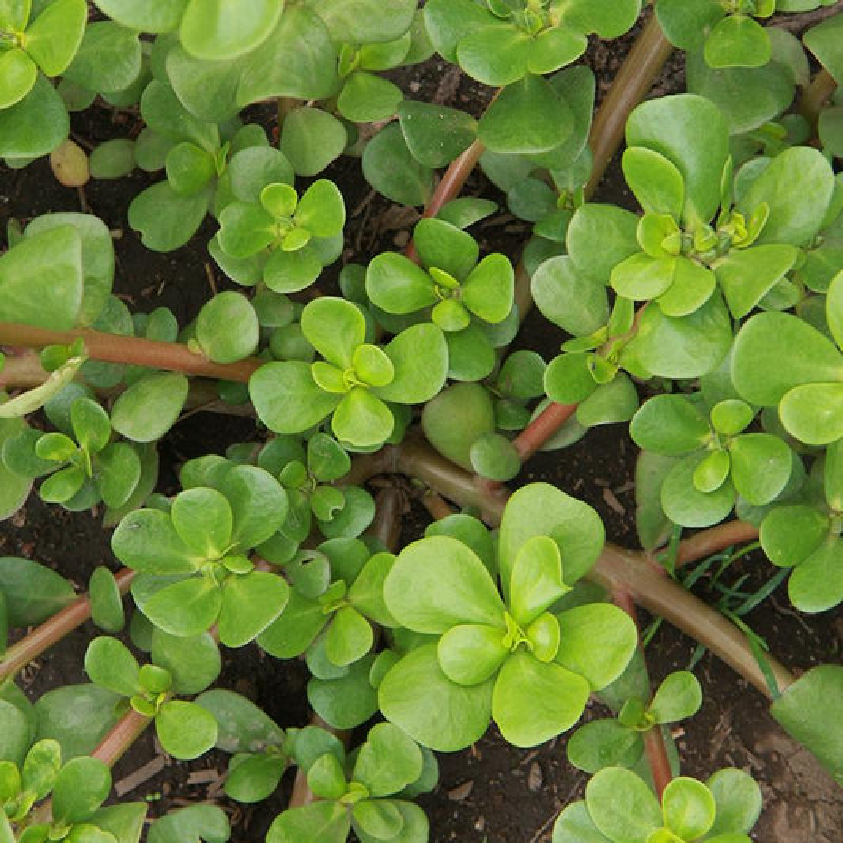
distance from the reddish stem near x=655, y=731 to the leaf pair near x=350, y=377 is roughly 88 millimeters
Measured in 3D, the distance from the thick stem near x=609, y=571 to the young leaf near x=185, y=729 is 95 millimeters.
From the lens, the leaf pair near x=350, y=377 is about 305 millimeters away.
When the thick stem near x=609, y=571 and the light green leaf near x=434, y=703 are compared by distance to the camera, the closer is the light green leaf.
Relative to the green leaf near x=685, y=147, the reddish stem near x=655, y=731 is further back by 44 millimeters.
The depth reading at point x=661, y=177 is 273 millimeters.
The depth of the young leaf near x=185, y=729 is 301 millimeters.
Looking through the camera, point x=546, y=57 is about 282 millimeters away.
